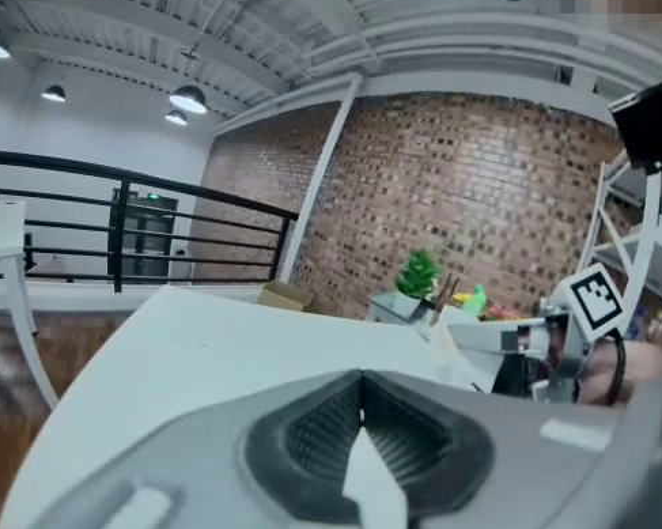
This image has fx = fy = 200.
In this image, is the spot at 337,135 over 4.3 m away from the camera?
No.
Let me know whether the spot at 472,172 is farther from the camera than 1.8 m.
No.
From the camera's point of view, which is nearer: the spot at 408,181 or the spot at 411,352?
spot at 411,352
please estimate depth for the spot at 252,140
(Unit: m)
3.22
Looking at this photo, is the spot at 166,195 farther from the camera than the spot at 473,182?
Yes.
